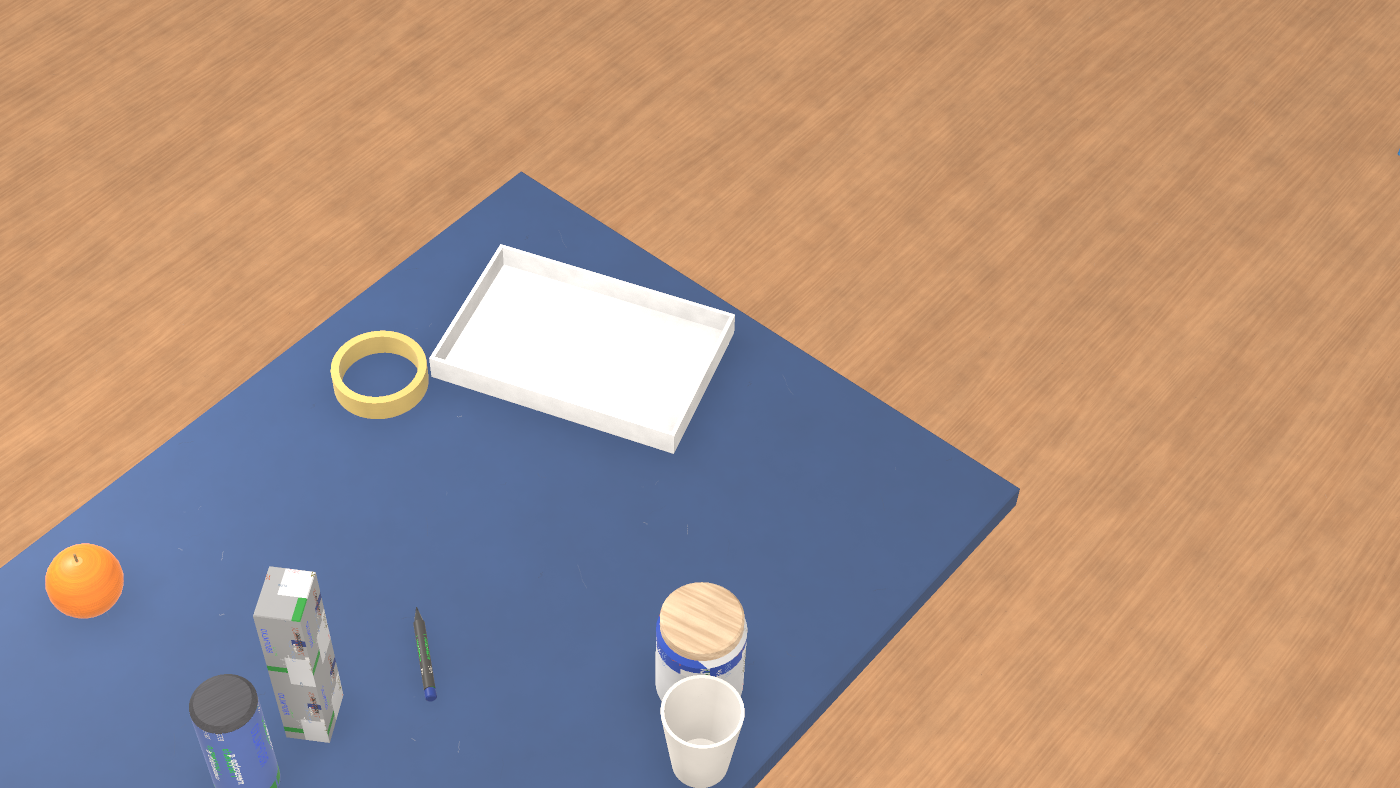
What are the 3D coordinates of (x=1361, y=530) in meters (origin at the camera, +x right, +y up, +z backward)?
(0.921, -0.190, -2.737)

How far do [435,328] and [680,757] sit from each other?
1.853 feet

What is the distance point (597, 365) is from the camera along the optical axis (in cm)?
192.6

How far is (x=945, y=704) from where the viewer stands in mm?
2545

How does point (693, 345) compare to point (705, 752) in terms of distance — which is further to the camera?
point (693, 345)

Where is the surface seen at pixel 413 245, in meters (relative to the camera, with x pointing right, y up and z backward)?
(-0.443, 0.230, -3.041)

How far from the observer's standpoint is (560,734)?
166.9 centimetres

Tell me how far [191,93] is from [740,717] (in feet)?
6.64

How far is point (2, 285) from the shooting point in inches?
116.87

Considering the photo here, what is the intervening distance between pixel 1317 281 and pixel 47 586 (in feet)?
6.73

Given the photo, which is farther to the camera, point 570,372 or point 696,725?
point 570,372

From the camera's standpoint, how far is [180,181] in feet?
10.23

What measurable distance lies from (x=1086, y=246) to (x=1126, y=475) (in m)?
0.45

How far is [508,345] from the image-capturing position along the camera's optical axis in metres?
1.94

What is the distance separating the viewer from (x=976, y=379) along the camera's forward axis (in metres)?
2.90

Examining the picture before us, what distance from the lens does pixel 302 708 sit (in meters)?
1.62
